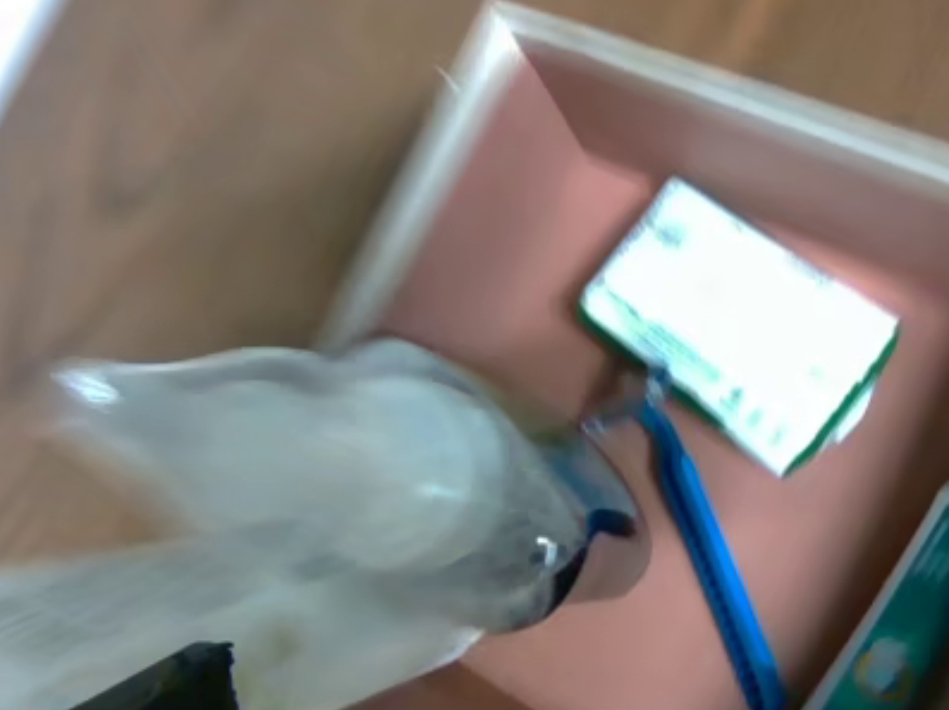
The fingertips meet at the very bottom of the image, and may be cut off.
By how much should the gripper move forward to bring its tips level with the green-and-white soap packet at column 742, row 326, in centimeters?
About 15.7 cm along the axis.

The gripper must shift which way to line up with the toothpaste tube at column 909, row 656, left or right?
The answer is right.

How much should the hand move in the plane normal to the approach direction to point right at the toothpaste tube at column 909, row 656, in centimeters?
Move the gripper 9.3 cm to the right and 9.2 cm down.

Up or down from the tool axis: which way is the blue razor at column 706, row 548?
For pointing at the blue razor at column 706, row 548, the required vertical shift in the gripper frame is down.

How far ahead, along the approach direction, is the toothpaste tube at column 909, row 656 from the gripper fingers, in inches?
Roughly 3.9 in.

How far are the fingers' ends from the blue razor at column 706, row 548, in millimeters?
roughly 166 mm

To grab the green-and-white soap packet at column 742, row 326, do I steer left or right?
From what I can see, right.

